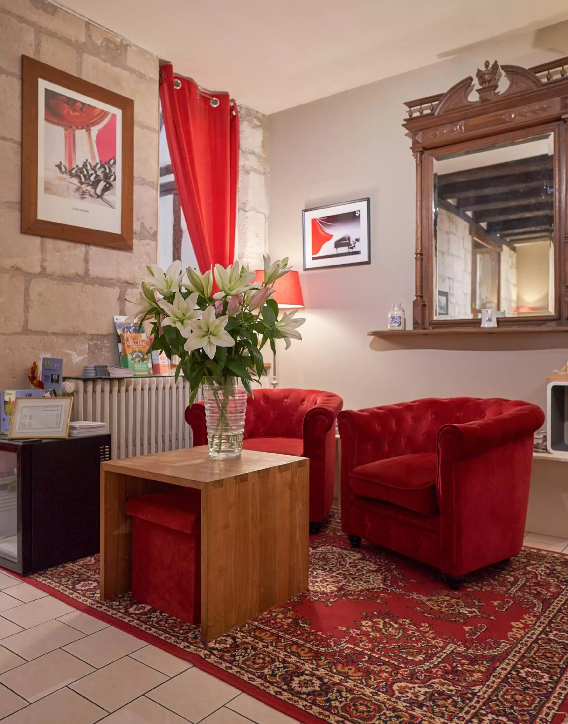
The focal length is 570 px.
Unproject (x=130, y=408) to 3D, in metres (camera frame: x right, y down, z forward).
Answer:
(-1.02, 0.31, 3.79)

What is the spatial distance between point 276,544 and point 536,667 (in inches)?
41.0

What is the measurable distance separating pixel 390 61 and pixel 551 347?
7.58 ft

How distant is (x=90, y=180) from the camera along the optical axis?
3.67 m

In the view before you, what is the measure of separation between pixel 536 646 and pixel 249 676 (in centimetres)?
105

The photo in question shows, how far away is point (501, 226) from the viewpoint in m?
3.67

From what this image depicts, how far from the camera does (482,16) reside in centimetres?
354

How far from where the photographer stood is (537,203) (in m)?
3.57

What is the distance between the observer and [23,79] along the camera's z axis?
3295 mm

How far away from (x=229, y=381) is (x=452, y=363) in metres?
2.12

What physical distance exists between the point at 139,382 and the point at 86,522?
3.58 feet

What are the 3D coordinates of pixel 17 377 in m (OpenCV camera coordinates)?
(-1.53, 0.09, 3.29)

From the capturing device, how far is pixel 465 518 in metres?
2.60

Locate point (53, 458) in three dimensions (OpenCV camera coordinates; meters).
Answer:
(-1.17, 0.49, 2.90)

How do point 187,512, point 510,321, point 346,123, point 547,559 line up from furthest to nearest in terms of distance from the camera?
point 346,123, point 510,321, point 547,559, point 187,512

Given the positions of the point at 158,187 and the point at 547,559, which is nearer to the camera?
the point at 547,559

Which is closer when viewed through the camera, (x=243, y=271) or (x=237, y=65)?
(x=243, y=271)

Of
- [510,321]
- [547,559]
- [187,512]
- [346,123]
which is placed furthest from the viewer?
[346,123]

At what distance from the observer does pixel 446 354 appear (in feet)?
13.1

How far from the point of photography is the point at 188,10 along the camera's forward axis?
352cm

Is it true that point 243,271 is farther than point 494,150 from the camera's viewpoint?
No

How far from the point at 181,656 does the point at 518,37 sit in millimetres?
4036

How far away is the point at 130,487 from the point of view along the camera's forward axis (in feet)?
8.51
